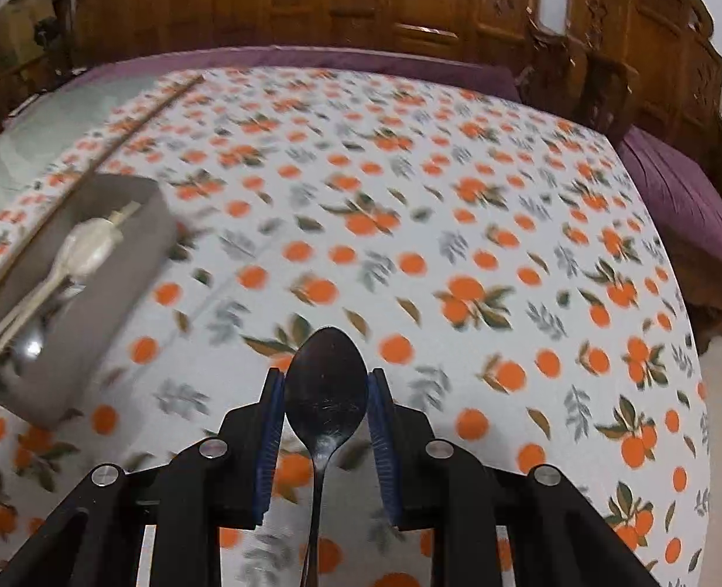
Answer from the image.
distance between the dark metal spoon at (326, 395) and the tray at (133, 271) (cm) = 19.5
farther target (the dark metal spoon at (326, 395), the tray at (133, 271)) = tray
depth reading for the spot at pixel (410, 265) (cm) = 27.1
